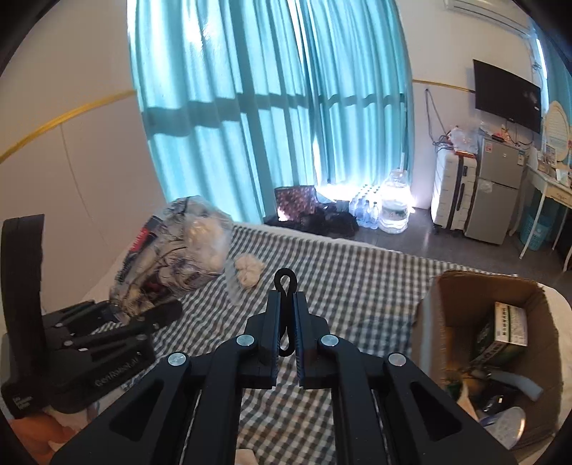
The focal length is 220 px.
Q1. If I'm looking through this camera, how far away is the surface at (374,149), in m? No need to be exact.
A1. About 1.74 m

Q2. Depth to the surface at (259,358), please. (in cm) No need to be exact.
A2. About 7 cm

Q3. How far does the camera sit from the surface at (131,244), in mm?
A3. About 672 mm

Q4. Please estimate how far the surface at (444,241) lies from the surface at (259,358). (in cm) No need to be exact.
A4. About 171 cm

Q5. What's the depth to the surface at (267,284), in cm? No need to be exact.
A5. About 47 cm

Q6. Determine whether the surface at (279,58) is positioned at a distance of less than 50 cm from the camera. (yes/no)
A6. No

